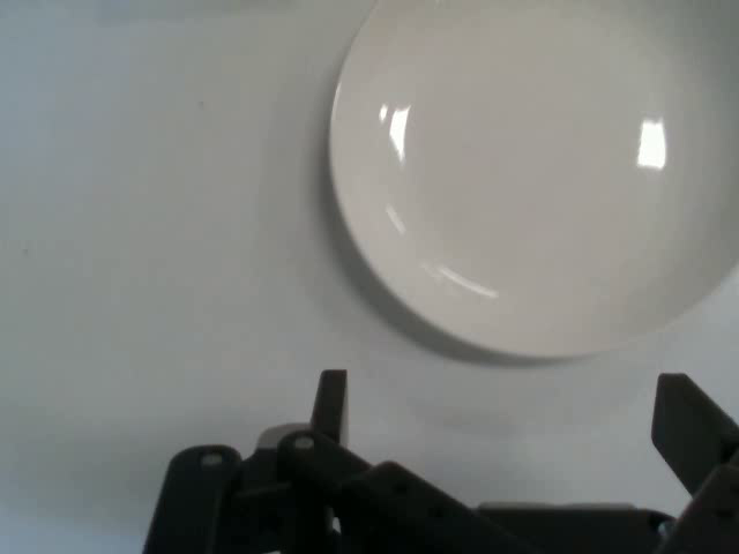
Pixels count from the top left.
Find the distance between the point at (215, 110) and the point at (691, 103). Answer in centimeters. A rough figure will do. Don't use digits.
twenty-one centimetres

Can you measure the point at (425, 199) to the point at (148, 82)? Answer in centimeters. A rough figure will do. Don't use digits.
fourteen centimetres

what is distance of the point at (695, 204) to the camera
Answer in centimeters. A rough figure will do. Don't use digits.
thirty centimetres

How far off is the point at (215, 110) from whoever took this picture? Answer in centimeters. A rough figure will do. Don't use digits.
thirty-two centimetres

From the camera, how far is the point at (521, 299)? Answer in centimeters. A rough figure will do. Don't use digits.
thirty centimetres

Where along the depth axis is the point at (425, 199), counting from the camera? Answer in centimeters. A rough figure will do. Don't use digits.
thirty-one centimetres

